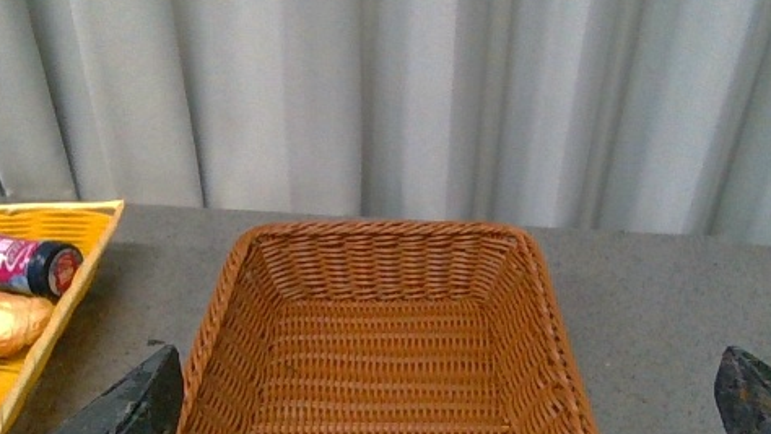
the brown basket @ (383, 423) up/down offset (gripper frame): 27cm down.
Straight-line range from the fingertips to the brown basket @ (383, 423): 35cm.
